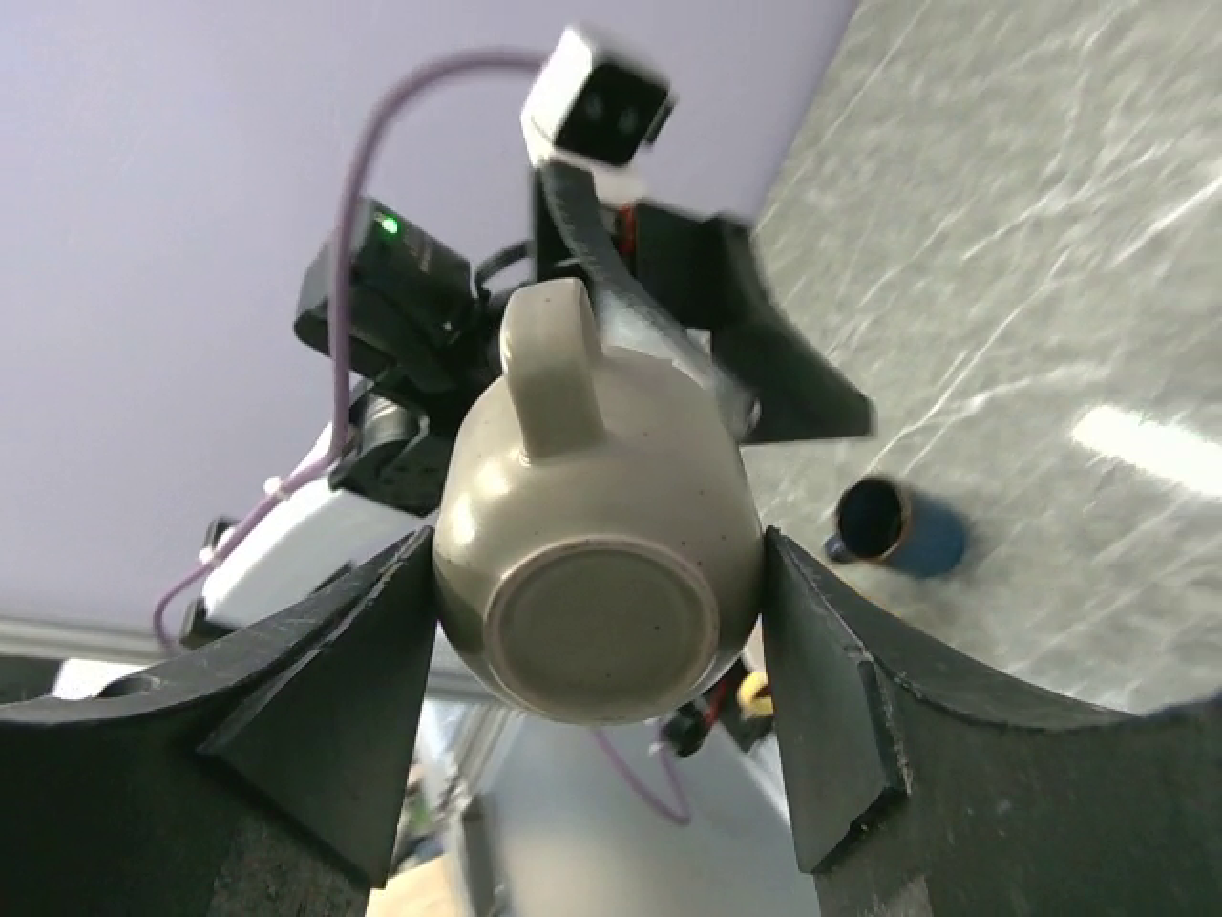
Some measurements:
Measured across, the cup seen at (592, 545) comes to 6cm.
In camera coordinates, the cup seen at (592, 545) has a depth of 12cm.
